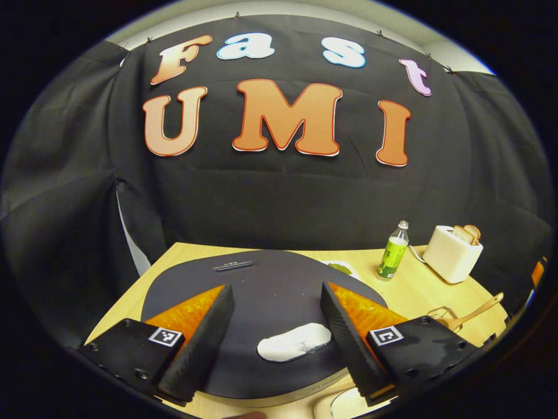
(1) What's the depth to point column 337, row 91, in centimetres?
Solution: 49.7 cm
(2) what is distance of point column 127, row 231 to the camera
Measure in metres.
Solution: 0.716 m
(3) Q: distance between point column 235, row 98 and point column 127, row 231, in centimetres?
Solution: 86.5 cm
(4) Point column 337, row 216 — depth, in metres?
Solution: 0.663 m
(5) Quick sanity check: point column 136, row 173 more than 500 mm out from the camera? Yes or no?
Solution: yes
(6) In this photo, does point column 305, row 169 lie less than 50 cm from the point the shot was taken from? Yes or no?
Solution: no
